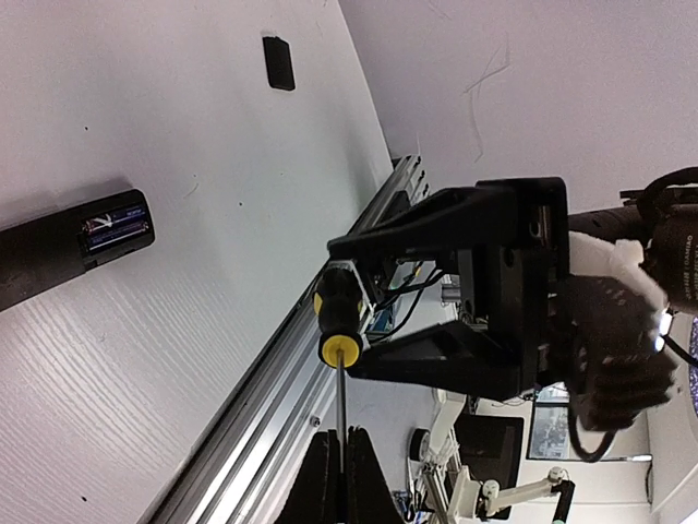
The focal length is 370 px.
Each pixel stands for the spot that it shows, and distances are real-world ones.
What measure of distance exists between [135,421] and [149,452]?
2.6 cm

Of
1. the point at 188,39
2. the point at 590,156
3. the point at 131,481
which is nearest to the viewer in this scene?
the point at 131,481

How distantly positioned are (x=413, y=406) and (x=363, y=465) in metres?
0.59

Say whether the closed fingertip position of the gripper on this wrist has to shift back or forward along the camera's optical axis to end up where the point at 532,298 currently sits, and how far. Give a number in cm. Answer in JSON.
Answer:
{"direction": "forward", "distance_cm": 5.4}

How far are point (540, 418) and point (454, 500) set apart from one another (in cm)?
462.3

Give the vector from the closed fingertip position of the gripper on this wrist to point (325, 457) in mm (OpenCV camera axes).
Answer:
(-3, -6, -16)

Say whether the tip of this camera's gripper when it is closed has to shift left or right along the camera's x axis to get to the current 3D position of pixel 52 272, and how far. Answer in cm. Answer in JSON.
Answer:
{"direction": "left", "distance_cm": 15.2}

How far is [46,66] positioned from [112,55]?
51mm

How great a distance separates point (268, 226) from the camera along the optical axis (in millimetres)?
335

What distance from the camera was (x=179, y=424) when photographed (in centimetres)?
23.4

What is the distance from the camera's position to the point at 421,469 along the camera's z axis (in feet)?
2.09

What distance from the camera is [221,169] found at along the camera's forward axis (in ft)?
0.94

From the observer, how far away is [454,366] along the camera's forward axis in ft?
0.52

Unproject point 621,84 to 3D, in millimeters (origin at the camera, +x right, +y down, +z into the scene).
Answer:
(432, -262, 414)

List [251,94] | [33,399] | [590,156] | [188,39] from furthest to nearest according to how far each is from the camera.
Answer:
[590,156], [251,94], [188,39], [33,399]

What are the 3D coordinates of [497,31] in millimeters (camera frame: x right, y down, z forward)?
(235, -332, 448)

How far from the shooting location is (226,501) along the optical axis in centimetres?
24.6

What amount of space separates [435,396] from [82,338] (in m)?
0.67

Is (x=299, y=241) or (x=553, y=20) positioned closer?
(x=299, y=241)

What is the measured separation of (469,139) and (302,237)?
366 mm

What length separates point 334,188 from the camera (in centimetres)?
43.5

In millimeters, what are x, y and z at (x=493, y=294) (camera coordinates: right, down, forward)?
(76, 19, 173)

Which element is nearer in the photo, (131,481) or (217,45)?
(131,481)

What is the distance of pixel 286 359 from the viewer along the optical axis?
13.10 inches

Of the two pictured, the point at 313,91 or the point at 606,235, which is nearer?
the point at 606,235

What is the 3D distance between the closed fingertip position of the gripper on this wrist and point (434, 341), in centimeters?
10.9

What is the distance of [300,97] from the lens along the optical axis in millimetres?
382
